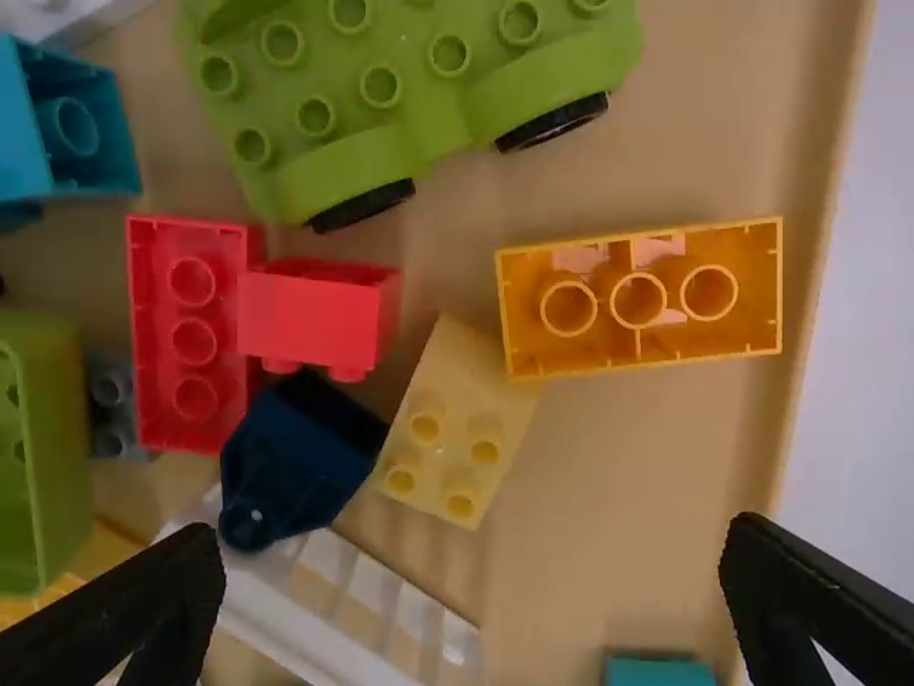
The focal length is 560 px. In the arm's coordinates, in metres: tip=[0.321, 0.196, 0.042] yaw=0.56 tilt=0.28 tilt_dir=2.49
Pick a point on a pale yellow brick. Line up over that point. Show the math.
Pale yellow brick: at (454, 408)
Where the gripper would land: (491, 448)
Error right in the image ≈ -0.010 m
Error up in the image ≈ 0.010 m
Image right, in the arm's axes = (cos(yaw), sin(yaw)) = (cos(0.56), sin(0.56)) = (0.847, 0.531)
Image up, in the arm's axes = (-sin(yaw), cos(yaw)) = (-0.531, 0.847)
Move = error right × image right + error up × image up = -0.010 × (0.847, 0.531) + 0.010 × (-0.531, 0.847) = (-0.014, 0.003) m
New position = tip + move = (0.321, 0.196) + (-0.014, 0.003) = (0.307, 0.199) m
Length of the move = √((-0.014)² + 0.003²) = 0.014 m
Lined up before moving (within 0.02 m)? 0.014 < 0.02, so yes
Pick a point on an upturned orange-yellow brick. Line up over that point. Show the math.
Upturned orange-yellow brick: at (714, 293)
Where the gripper would land: (491, 448)
Error right in the image ≈ 0.053 m
Error up in the image ≈ 0.039 m
Image right, in the arm's axes = (cos(yaw), sin(yaw)) = (cos(0.56), sin(0.56)) = (0.847, 0.531)
Image up, in the arm's axes = (-sin(yaw), cos(yaw)) = (-0.531, 0.847)
Move = error right × image right + error up × image up = 0.053 × (0.847, 0.531) + 0.039 × (-0.531, 0.847) = (0.024, 0.061) m
New position = tip + move = (0.321, 0.196) + (0.024, 0.061) = (0.345, 0.257) m
Length of the move = √(0.024² + 0.061²) = 0.066 m
Lined up before moving (within 0.02 m)? 0.066 ≥ 0.02, so no
